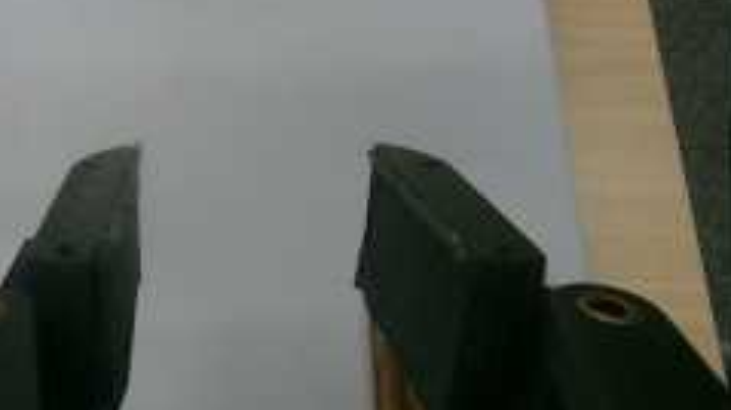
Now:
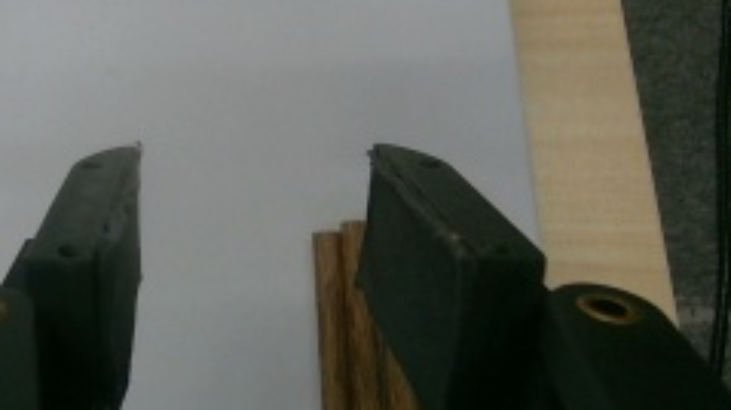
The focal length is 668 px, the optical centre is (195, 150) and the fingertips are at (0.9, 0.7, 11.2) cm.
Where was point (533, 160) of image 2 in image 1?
[576, 181]
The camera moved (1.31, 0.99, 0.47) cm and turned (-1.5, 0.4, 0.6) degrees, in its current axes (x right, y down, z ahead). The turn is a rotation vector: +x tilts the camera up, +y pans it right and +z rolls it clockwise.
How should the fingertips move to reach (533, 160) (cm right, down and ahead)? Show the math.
Same point in image 1: (576, 181)
Lens distortion: small
Without the rotation = (576, 181) rotated by (1.5, -0.4, -0.6) degrees = (570, 159)
Parallax in x = 570 - 533 = 37 px
Pixels from centre = 570 - 195 = 375 px
Depth = (focal length × move right - pixels from centre × move ahead) / parallax = (668 × 1.31 - 375 × 0.47) / 37 = (875.08 - 176.25) / 37 = 698.83 / 37 = 18.9 cm
Right of the camera = (x - centre x) × depth / focal length = (533 - 195) × 18.9 / 668 = 9.6 cm
Down from the camera = (y - centre y) × depth / focal length = (160 - 150) × 18.9 / 668 = 0.3 cm
From the fingertips = (right, down, depth) - fingertips = (9.6, 0.3, 18.9) - (0.9, 0.7, 11.2) = (8.7, -0.4, 7.7) cm
Between the fingers? no
